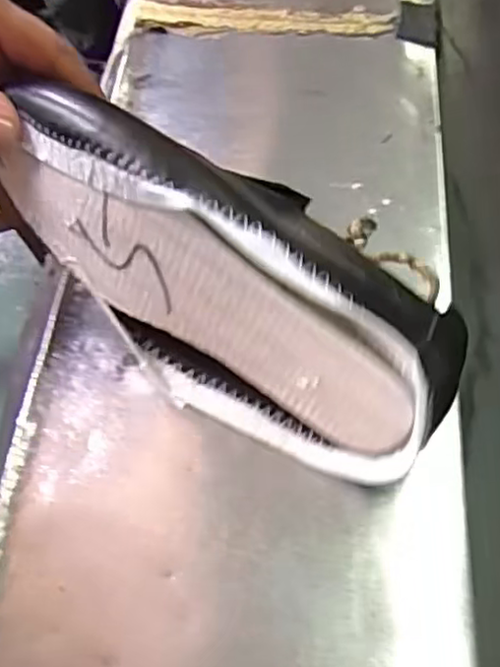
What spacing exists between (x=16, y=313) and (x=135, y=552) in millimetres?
974

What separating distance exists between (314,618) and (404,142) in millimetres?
310

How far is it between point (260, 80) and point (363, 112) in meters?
0.081

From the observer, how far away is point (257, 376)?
31.5 centimetres

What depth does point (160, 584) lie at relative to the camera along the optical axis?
298 millimetres

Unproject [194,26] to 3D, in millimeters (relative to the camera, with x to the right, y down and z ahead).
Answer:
(-39, -222, 531)

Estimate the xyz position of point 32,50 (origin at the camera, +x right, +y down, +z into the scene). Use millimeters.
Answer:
(-99, -127, 333)

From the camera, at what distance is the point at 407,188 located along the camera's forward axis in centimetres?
43.2

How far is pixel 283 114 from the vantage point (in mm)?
488

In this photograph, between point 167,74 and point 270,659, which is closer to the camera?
point 270,659

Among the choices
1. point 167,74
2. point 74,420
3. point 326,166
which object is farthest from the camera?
point 167,74

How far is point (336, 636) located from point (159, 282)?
0.579 ft

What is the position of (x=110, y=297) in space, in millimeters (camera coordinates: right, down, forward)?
(-67, -15, 336)

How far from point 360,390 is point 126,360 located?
5.50 inches

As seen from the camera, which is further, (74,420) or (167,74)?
(167,74)

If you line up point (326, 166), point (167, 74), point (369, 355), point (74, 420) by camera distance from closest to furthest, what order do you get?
point (369, 355)
point (74, 420)
point (326, 166)
point (167, 74)

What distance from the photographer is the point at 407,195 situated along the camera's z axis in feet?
1.407

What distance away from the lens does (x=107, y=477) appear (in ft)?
1.075

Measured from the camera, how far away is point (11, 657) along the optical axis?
0.927ft

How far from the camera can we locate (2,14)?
0.330 metres

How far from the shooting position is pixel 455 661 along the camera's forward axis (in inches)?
10.93

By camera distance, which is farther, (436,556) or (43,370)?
(43,370)
